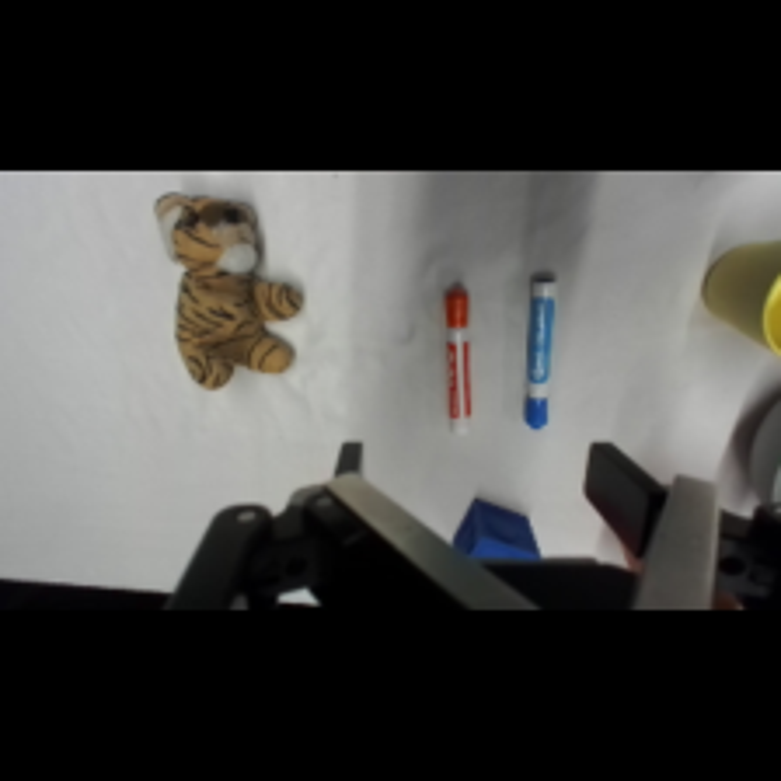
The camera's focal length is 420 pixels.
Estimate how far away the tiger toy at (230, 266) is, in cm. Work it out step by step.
True size ≈ 13.3 cm
Edges: (219, 199), (247, 367)
Size in the image = √((247 − 219)² + (367 − 199)²) = 170 px
Depth = focal length × true size ÷ size in the image = 420 × 13.3 ÷ 170 = 32.9 cm
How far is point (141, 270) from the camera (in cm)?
35.8
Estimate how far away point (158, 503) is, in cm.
44.7
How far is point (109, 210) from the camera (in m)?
0.342
